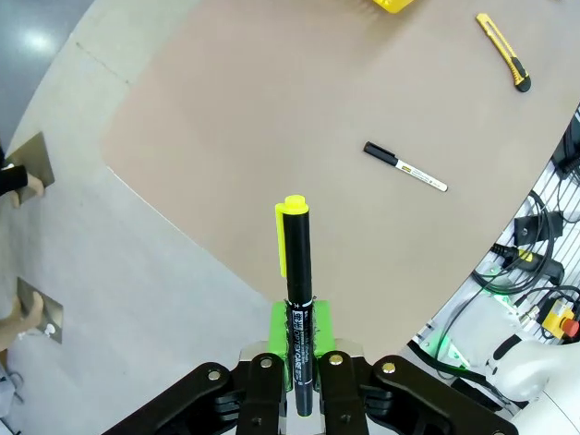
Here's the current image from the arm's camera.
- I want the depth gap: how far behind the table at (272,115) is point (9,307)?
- Approximately 41.8 inches
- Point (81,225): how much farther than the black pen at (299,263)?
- Approximately 50.0 inches
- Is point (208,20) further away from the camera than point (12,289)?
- No
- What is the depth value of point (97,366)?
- Approximately 60.0 inches
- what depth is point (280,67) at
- Approximately 17.2 inches
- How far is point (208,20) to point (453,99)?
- Approximately 15.0 inches
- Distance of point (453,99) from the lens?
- Approximately 17.1 inches
